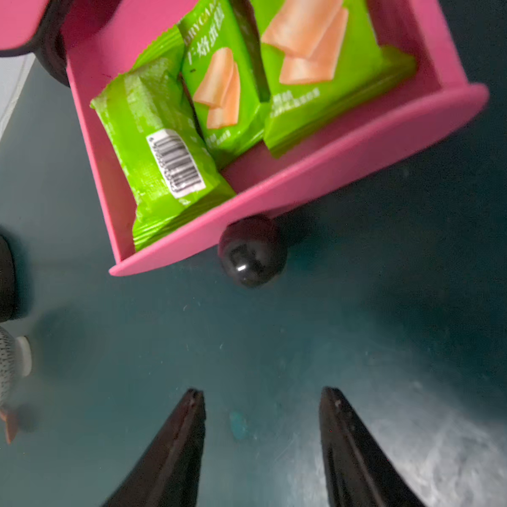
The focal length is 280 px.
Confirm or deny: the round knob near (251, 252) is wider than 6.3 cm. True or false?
false
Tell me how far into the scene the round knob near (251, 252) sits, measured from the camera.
~11.6 cm
